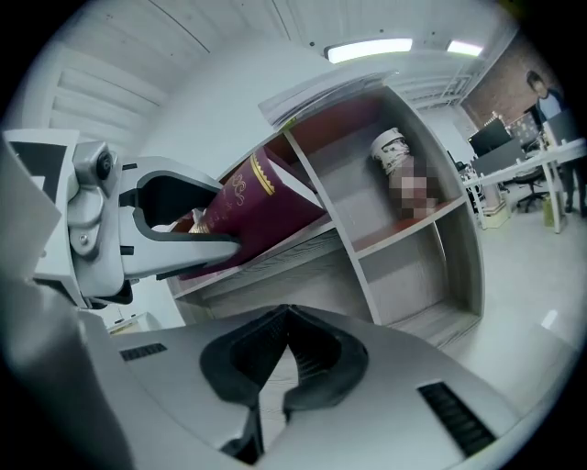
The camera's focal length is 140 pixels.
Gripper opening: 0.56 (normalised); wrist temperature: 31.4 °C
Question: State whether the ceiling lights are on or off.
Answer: Switched on

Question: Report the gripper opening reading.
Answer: The gripper opening reads 0.56 on a normalised scale.

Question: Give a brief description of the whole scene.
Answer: A robotic gripper holds a maroon item with gold markings at a grey shelf unit with several compartments. Another item stands in an upper compartment, partly pixelated. Behind it is a bright office-like room with white desks, monitors and a person standing at the far right.

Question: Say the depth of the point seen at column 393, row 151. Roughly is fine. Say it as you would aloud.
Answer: twenty-two centimetres

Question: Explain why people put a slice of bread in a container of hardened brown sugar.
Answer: The sugar absorbs moisture from the bread, which softens it again.

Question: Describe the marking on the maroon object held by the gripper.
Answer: Gold lettering and a gold decorative band

